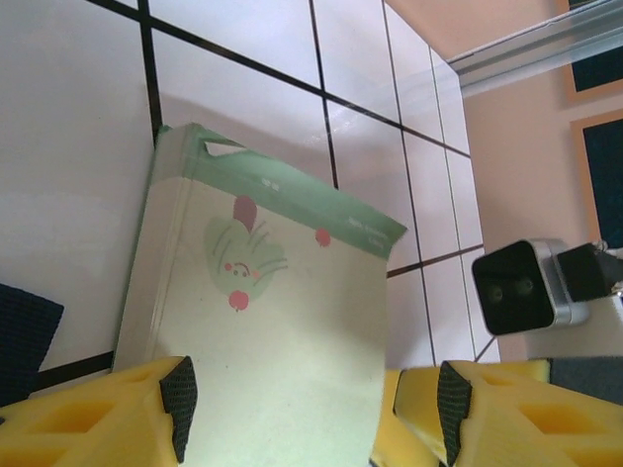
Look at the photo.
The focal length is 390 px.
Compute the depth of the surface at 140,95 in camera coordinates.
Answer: 11.8 cm
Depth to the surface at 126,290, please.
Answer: 10.6 cm
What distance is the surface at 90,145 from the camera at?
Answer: 10.3 cm
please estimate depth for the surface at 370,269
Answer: 16.7 cm
